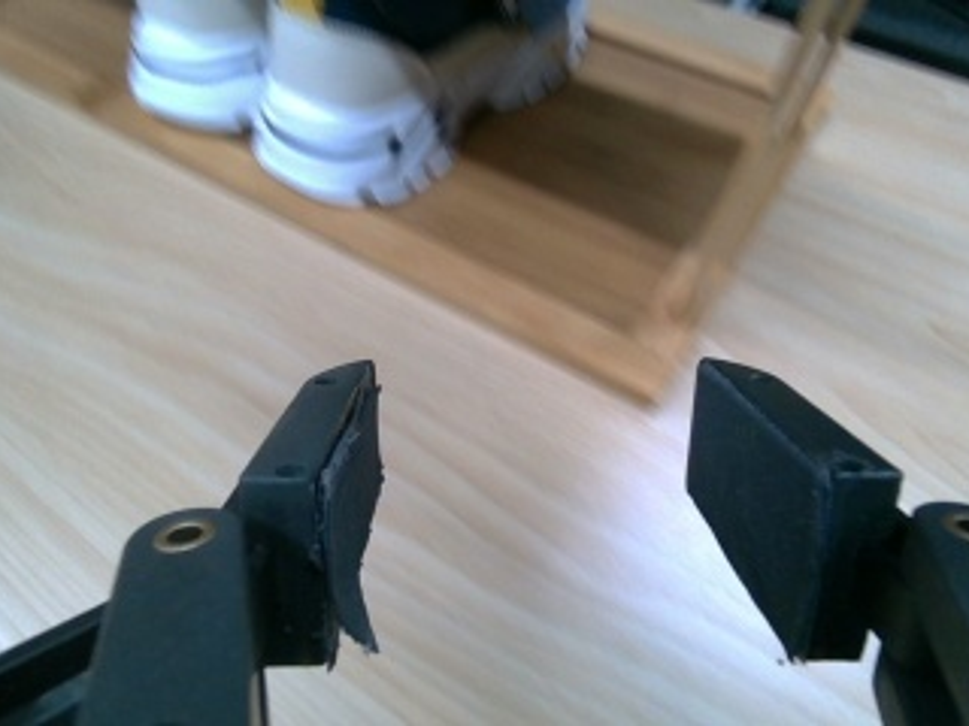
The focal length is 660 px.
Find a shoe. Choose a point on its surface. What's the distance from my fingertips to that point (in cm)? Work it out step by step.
Where the fingertips would meet: at (532, 401), depth ~ 11.2 cm
Shoe: at (377, 89), depth ~ 26.9 cm
Ahead = object depth - fingertip depth = 26.9 - 11.2 = 15.7 cm
Right of the fingertips ~ -5.1 cm
Down from the fingertips ~ -11.9 cm
Straight-line distance = sqrt(ahead**2 + right**2 + down**2) = sqrt(15.7**2 + (-5.1)**2 + (-11.9)**2) = 20.3 cm
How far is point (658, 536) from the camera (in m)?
0.219
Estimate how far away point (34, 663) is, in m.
0.062
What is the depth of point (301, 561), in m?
0.072
